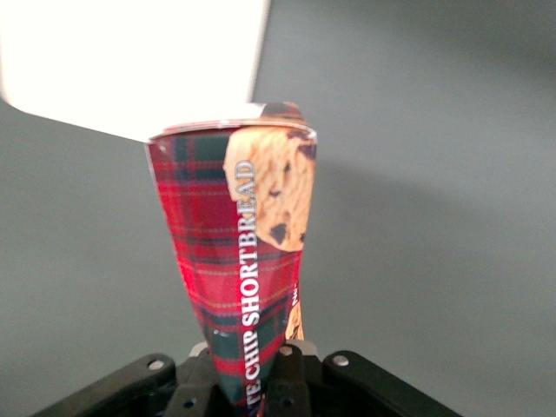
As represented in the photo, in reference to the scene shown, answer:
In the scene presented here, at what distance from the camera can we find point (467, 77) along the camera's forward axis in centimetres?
40.6

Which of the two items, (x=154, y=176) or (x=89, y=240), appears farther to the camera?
(x=89, y=240)

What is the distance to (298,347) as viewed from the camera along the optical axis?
123 millimetres

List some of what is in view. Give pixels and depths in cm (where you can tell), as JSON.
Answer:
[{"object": "tartan box", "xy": [243, 261], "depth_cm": 8.7}, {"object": "tray", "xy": [130, 61]}]

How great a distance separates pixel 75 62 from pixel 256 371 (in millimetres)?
502

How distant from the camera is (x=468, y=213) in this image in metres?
0.449

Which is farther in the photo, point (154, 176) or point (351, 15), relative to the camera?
point (351, 15)

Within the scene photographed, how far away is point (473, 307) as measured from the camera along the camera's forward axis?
0.485m

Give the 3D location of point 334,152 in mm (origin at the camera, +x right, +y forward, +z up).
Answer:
(70, 438, 79)

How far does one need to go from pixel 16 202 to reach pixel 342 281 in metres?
0.479

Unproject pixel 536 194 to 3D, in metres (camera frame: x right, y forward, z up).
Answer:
(0.334, 0.437, 0.025)

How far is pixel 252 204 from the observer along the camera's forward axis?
0.082 metres

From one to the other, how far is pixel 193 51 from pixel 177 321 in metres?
0.379

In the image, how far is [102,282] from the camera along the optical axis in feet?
1.642

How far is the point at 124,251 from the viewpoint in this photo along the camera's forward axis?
481 millimetres

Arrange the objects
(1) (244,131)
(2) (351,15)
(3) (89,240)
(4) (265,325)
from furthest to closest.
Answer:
(3) (89,240) > (2) (351,15) > (4) (265,325) > (1) (244,131)

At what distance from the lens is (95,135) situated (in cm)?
43.2

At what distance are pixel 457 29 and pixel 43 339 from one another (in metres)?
0.740
